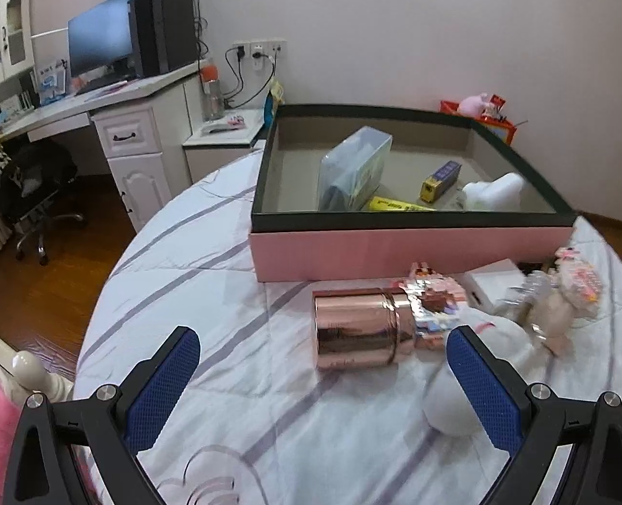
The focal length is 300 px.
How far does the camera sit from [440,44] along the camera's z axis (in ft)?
3.259

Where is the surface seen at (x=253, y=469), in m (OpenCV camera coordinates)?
(-0.030, 0.110, 0.120)

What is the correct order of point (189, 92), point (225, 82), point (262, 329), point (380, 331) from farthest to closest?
point (225, 82)
point (189, 92)
point (262, 329)
point (380, 331)

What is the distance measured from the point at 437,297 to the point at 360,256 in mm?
60

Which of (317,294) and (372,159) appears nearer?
(317,294)

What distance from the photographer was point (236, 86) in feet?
4.049

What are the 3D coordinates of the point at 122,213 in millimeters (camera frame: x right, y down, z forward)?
(-1086, -217, 1457)

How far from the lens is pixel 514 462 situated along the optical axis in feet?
0.132

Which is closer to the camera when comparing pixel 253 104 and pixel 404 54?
pixel 404 54

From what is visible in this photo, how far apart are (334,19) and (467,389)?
1.384 meters

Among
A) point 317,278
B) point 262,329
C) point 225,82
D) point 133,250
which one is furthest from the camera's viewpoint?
point 225,82

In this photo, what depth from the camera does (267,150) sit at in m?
0.258

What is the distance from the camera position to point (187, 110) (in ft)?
3.494

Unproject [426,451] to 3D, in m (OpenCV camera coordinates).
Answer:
(0.060, 0.107, 0.125)

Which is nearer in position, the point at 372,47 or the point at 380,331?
the point at 380,331

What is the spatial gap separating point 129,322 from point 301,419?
5.35 inches

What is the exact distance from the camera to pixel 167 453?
12.1 centimetres

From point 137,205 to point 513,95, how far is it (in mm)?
1853

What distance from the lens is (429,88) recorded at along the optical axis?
1148 mm

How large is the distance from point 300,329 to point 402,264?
8.6 centimetres

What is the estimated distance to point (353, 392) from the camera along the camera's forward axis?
15.4 centimetres

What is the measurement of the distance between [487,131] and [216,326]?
0.385 m

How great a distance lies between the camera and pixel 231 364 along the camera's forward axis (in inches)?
6.49
